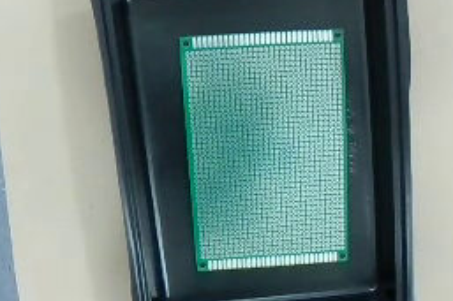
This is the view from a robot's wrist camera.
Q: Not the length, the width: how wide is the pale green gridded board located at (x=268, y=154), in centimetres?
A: Maybe 8.0 cm.
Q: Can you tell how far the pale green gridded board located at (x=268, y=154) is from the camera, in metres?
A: It's 0.311 m away.
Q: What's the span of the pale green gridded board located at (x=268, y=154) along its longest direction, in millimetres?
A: Estimated 119 mm.
